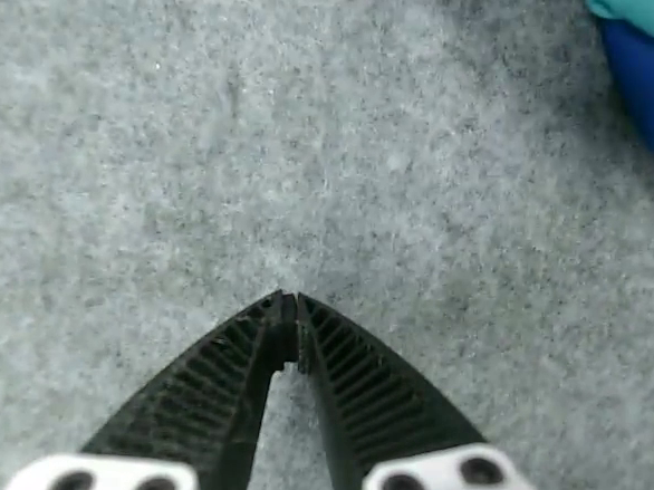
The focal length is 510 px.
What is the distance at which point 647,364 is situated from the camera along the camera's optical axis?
13.8 centimetres

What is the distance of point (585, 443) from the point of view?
5.36 inches

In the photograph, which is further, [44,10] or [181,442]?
[44,10]

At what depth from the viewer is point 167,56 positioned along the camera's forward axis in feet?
0.45

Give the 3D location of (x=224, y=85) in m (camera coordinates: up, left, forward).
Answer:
(0.043, 0.028, 0.137)

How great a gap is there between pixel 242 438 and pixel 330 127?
0.08 m

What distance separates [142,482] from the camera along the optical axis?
73 mm

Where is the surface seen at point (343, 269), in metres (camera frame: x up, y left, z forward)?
(-0.007, -0.004, 0.136)

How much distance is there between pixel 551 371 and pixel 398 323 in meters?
0.04

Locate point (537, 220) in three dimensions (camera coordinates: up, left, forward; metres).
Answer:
(0.007, -0.058, 0.139)

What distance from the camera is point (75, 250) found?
0.13 metres

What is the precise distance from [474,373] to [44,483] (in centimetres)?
10.3

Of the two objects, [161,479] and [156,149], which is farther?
[156,149]

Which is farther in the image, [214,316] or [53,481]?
[214,316]

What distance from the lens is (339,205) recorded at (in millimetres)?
137

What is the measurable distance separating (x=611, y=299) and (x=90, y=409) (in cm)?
14.1

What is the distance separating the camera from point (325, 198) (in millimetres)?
137

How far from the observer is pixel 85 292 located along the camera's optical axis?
0.13 meters

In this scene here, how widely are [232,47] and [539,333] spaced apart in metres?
0.11

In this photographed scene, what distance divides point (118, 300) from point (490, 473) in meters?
0.10

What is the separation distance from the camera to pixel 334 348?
0.11m
